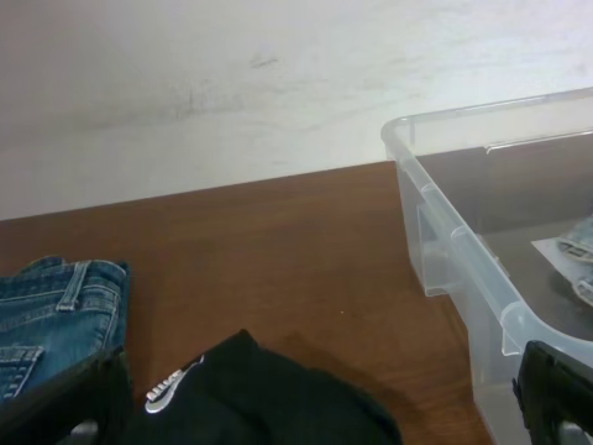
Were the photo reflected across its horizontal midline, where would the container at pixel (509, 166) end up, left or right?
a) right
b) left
a
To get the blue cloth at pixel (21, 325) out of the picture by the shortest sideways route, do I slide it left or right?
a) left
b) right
a
